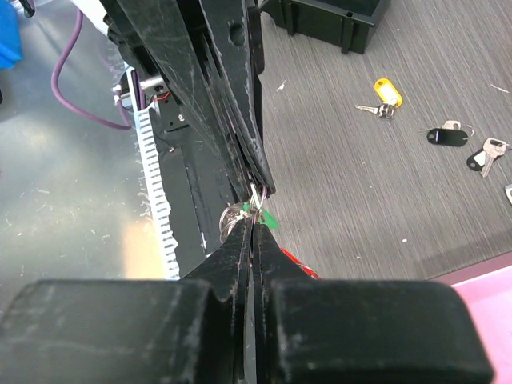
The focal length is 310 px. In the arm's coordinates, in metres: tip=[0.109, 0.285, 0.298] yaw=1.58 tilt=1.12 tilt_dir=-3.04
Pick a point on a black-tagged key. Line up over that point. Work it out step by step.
Black-tagged key: at (450, 138)
Where the gripper would land: (296, 254)
Error right in the image ≈ 0.207 m
Error up in the image ≈ 0.147 m
Image right, in the arm's axes = (cos(yaw), sin(yaw)) = (cos(1.58), sin(1.58)) = (-0.009, 1.000)
Image up, in the arm's axes = (-sin(yaw), cos(yaw)) = (-1.000, -0.009)
Move = error right × image right + error up × image up = 0.207 × (-0.009, 1.000) + 0.147 × (-1.000, -0.009) = (-0.149, 0.206) m
Target = tip + move = (0.109, 0.285) + (-0.149, 0.206) = (-0.040, 0.491) m
Distance to move = √((-0.149)² + 0.206²) = 0.254 m
Lined up before moving (within 0.02 m)? 0.254 ≥ 0.02, so no
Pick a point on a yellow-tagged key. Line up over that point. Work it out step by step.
Yellow-tagged key: at (386, 91)
Where the gripper would land: (296, 254)
Error right in the image ≈ 0.133 m
Error up in the image ≈ 0.222 m
Image right, in the arm's axes = (cos(yaw), sin(yaw)) = (cos(1.58), sin(1.58)) = (-0.009, 1.000)
Image up, in the arm's axes = (-sin(yaw), cos(yaw)) = (-1.000, -0.009)
Move = error right × image right + error up × image up = 0.133 × (-0.009, 1.000) + 0.222 × (-1.000, -0.009) = (-0.223, 0.131) m
Target = tip + move = (0.109, 0.285) + (-0.223, 0.131) = (-0.114, 0.416) m
Distance to move = √((-0.223)² + 0.131²) = 0.259 m
Lined up before moving (within 0.02 m)? 0.259 ≥ 0.02, so no
